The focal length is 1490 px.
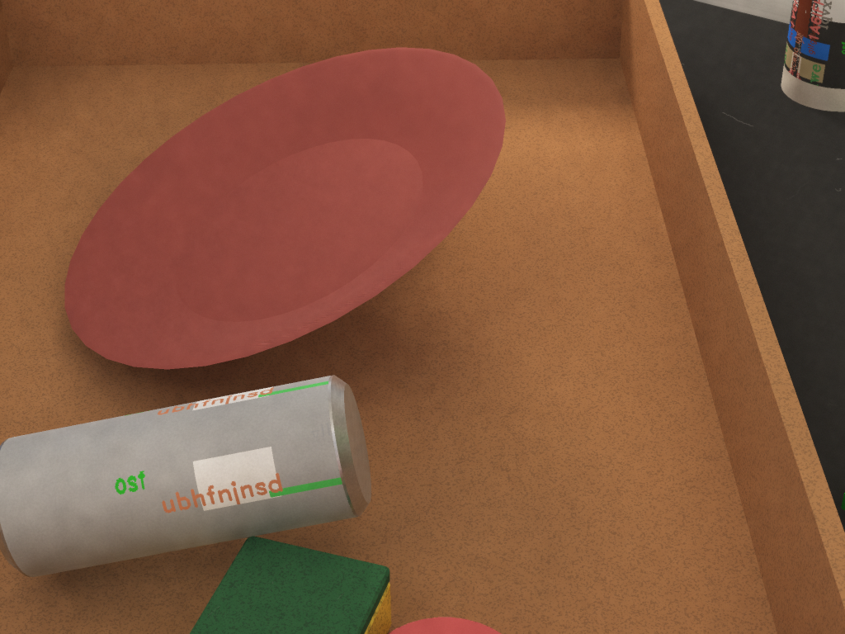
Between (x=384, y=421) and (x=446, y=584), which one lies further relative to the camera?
(x=384, y=421)

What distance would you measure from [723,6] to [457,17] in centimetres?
35.0

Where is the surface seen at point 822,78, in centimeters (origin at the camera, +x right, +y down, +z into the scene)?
(23.6, -14.1, 87.9)

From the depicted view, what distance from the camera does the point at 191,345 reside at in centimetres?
65.9

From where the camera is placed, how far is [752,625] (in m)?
0.552

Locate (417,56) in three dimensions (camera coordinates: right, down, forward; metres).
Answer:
(-0.002, -0.131, 0.752)

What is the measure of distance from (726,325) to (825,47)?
30.6 centimetres

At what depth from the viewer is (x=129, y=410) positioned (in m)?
0.658

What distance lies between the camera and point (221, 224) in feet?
2.443

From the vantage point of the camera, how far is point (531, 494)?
611 millimetres

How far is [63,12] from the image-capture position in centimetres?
92.1

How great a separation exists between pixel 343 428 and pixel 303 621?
0.069m

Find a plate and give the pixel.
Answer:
[285,208]

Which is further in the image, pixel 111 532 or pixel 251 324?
pixel 251 324

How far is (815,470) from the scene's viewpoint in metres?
0.513

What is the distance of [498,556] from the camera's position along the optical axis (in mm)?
582

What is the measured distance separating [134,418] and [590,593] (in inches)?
7.22

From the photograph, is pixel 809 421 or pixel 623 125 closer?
pixel 809 421
